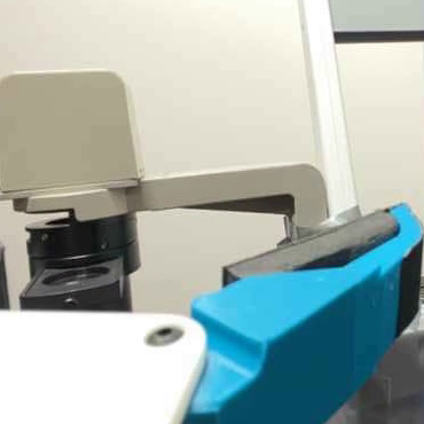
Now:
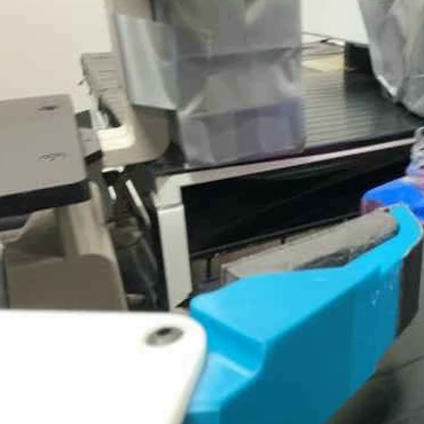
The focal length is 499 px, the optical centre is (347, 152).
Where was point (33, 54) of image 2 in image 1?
[191, 290]
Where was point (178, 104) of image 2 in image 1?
out of view
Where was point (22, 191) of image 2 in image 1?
out of view
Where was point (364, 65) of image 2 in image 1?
out of view
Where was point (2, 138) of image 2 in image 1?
out of view
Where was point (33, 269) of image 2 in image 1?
out of view
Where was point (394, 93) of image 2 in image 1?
out of view
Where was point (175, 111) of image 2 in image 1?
out of view
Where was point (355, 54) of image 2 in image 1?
out of view
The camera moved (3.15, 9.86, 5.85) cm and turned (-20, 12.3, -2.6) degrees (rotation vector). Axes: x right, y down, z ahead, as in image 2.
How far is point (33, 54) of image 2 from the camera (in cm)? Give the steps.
Match in image 1: (191, 290)
Lens distortion: too large to triangulate
Depth: about 103.5 cm
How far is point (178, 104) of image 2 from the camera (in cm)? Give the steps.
Match in image 1: out of view, so can't triangulate
Depth: about 31.0 cm
